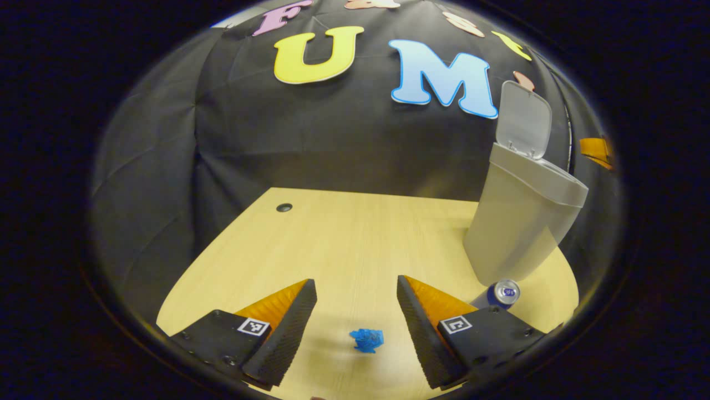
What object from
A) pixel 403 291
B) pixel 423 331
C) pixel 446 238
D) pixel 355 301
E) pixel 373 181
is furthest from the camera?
pixel 373 181

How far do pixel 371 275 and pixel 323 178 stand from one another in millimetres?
460

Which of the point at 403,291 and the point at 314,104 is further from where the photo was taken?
the point at 314,104

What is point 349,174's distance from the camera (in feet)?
2.123

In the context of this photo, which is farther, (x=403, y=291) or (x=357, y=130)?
(x=357, y=130)

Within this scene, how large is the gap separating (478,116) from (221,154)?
3.730 feet

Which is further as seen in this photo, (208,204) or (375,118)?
(208,204)

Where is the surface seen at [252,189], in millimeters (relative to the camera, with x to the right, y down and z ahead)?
(-501, -79, 769)

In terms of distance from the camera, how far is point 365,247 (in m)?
0.419

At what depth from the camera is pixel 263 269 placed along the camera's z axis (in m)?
0.340

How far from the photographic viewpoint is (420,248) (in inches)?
16.24

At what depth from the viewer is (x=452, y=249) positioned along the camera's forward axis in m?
0.403

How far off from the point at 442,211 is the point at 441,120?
1.155 feet

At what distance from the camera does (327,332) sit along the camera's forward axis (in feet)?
0.722

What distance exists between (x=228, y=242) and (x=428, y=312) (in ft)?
1.754

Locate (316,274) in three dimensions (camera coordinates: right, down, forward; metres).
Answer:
(-0.080, 0.170, 0.340)

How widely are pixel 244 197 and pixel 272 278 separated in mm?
670

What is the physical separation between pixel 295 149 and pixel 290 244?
414 mm

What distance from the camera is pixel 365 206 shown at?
0.600 m

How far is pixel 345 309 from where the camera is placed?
0.872 feet

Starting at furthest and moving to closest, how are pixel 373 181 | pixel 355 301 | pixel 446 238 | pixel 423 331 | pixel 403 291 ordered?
pixel 373 181
pixel 446 238
pixel 355 301
pixel 403 291
pixel 423 331

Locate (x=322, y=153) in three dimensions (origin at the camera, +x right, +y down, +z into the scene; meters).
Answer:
(-0.117, -0.208, 0.617)

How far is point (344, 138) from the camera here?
57.6 cm
